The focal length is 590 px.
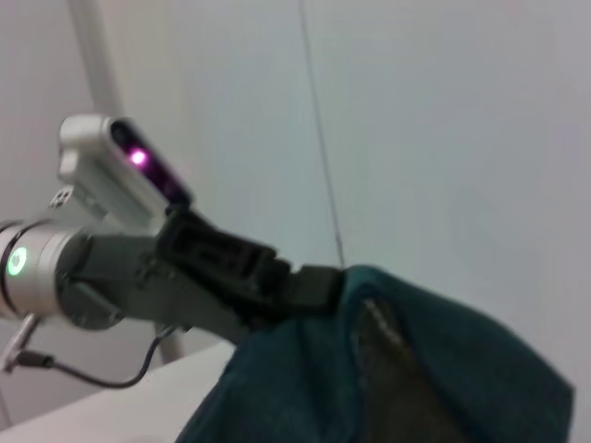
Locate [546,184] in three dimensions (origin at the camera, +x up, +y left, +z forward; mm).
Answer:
(24, -166, 392)

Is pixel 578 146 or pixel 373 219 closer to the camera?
pixel 578 146

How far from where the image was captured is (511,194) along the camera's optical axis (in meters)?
0.417

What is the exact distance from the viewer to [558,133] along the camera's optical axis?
14.72 inches

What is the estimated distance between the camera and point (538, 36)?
14.36 inches

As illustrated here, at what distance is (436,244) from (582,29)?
0.679ft

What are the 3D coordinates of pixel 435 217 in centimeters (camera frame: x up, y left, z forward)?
(0.3, -11.6, 48.7)

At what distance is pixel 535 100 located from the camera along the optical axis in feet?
1.247

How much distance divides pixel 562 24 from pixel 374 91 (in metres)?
0.173

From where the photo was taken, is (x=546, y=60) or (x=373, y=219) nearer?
(x=546, y=60)

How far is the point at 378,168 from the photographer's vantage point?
20.72 inches

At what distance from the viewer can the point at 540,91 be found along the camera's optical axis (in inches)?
14.75

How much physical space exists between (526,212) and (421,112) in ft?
0.372

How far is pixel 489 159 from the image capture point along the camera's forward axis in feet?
1.392

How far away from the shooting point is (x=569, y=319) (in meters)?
0.408

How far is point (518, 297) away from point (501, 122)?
131mm

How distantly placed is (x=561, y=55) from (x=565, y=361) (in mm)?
212

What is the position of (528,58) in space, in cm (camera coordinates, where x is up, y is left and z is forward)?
(10.3, -14.7, 37.5)

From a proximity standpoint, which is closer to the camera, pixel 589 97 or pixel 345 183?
pixel 589 97

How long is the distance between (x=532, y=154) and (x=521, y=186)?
0.082ft

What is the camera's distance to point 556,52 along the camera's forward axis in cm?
35.9
